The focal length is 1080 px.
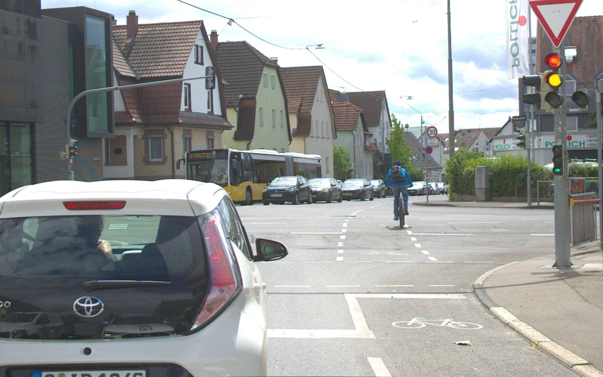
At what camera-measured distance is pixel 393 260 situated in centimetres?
1886

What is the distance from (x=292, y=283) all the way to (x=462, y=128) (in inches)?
1732

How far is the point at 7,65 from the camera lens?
145 ft

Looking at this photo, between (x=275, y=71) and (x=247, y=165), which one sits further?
(x=275, y=71)

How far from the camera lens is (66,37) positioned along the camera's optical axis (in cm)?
4986

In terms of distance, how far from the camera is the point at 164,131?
62.3 meters

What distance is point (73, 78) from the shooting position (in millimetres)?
50402

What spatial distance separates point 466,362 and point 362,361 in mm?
847

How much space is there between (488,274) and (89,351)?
12199 mm

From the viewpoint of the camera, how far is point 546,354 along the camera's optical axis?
9.20 metres

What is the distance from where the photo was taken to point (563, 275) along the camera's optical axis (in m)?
15.0

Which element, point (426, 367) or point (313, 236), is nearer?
point (426, 367)

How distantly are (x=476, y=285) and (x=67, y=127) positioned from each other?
37.5m

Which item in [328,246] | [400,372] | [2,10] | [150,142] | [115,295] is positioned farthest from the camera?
[150,142]

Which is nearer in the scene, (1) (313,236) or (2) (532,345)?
(2) (532,345)

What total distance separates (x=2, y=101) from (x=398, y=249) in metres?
26.8

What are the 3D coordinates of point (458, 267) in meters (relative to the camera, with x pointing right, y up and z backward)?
(2.59, -1.34, -17.53)

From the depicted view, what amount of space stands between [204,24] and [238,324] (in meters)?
61.7

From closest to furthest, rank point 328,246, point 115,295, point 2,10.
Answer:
point 115,295 → point 328,246 → point 2,10

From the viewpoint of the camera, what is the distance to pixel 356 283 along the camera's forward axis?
585 inches

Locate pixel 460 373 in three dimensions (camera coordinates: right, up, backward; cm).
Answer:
(125, -146, -837)

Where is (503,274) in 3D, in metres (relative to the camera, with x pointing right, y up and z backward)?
(2.97, -1.30, -15.66)

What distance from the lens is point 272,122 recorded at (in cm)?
7761
